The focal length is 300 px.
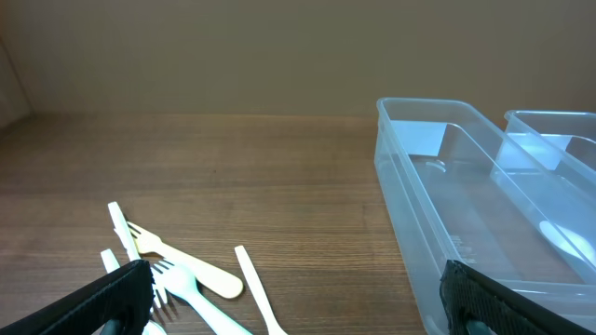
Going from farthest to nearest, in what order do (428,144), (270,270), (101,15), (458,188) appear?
(101,15), (428,144), (458,188), (270,270)

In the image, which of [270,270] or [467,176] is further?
[467,176]

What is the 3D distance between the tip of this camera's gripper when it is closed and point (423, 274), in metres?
0.194

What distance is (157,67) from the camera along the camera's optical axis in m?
0.568

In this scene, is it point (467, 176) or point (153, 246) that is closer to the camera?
point (153, 246)

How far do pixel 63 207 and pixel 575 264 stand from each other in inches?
22.79

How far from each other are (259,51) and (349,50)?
0.166 metres

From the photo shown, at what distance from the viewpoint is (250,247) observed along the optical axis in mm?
322

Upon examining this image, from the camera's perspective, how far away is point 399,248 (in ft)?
1.063

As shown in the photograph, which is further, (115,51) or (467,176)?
(115,51)

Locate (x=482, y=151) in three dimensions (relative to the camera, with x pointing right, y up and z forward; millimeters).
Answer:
(240, 22, 392)

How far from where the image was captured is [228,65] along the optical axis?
567 mm

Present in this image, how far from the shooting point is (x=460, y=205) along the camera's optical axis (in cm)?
38.8

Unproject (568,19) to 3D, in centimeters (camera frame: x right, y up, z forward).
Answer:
(47.1, 26.1, 52.3)

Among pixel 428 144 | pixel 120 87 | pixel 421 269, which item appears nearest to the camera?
pixel 421 269

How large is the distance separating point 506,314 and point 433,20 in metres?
0.576

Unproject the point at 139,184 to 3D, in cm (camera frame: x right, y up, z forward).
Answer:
(-21.8, -2.2, 41.1)

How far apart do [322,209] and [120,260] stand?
22.6 cm

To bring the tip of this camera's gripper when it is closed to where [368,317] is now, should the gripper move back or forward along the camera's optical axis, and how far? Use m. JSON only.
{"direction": "forward", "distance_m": 0.163}

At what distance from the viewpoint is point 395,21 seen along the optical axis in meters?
0.526

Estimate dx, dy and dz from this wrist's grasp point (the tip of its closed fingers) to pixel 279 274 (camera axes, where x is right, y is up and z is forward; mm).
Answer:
(-17, -69, 199)

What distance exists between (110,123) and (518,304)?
2.173 feet

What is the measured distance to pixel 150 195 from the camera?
0.392m

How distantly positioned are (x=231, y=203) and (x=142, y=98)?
366 mm

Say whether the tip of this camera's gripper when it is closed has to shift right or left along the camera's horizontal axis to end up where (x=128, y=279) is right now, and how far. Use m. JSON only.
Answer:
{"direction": "left", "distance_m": 0.046}

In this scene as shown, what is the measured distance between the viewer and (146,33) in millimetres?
536

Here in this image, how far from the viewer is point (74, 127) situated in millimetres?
556
